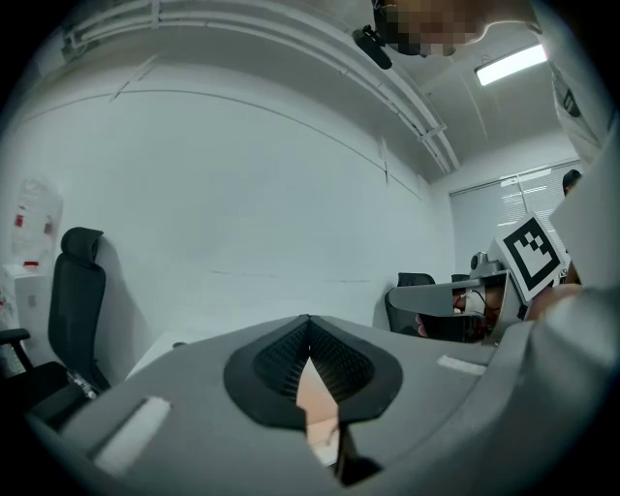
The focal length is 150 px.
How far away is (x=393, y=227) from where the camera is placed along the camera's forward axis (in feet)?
4.134

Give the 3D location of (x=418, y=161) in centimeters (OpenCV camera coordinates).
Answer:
(194.7, -147.9, 202.7)

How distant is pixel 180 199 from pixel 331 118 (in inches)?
54.09

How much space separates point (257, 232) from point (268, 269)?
19.5 cm

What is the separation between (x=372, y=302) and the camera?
102.4cm

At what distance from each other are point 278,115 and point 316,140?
0.336 m

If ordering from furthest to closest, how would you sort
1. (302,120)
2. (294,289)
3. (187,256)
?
(302,120)
(294,289)
(187,256)

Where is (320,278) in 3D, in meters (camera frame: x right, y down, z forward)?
(0.064, 0.201, 0.843)

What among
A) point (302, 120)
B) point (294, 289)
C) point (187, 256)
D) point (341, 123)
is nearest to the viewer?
point (187, 256)

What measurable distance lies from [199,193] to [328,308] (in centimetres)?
95.4

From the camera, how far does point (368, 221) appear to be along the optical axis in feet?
3.604

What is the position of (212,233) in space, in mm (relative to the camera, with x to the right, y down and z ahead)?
(-453, -49, 612)

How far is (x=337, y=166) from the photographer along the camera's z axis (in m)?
1.022

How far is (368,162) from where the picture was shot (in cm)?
122.1

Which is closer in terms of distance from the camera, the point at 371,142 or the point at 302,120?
the point at 302,120

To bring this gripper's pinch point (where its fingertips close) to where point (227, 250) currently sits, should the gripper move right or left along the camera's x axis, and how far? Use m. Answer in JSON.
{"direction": "left", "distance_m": 0.395}

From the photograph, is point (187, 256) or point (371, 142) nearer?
point (187, 256)

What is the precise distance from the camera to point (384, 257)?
3.732 feet

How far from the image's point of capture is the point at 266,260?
71.8 centimetres

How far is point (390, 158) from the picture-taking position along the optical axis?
1.488 meters

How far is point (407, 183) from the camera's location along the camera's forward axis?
5.146ft

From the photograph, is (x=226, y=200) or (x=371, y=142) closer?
(x=226, y=200)

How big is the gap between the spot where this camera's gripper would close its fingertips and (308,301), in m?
0.734

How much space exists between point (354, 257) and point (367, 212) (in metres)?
0.394

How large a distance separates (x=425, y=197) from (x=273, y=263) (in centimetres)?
240.6

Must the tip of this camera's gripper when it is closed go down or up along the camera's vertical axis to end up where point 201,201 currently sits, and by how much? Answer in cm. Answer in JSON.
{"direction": "up", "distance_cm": 26.3}

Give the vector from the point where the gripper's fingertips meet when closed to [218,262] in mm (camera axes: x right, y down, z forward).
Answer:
(-430, 29, 503)
